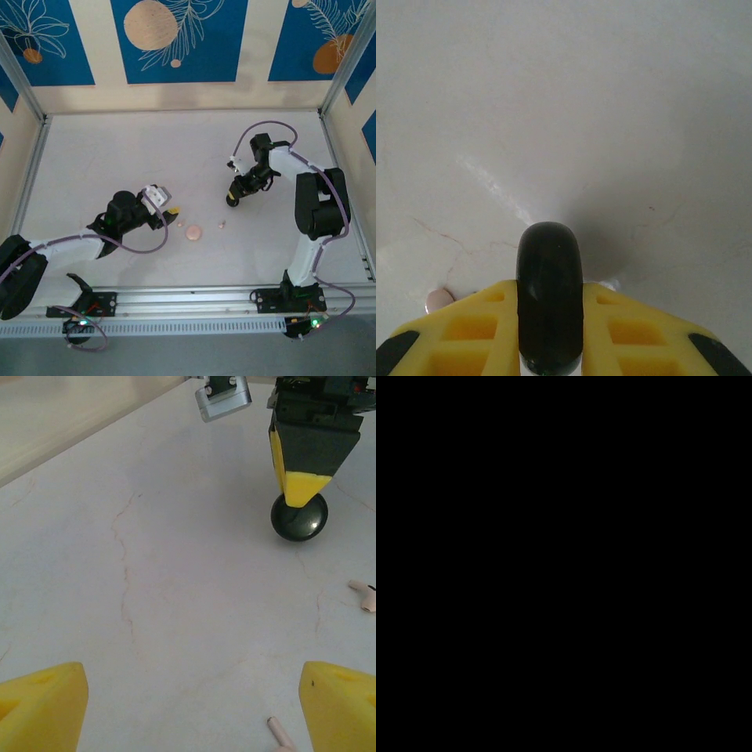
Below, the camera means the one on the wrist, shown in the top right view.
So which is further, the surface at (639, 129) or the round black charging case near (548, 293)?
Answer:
The surface at (639, 129)
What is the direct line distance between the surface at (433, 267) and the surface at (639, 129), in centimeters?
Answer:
14 cm
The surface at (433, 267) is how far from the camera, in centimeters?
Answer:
17 cm
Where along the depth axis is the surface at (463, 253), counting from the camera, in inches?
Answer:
6 in
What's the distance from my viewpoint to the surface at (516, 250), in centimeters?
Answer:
15 cm
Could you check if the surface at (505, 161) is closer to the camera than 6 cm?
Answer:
No
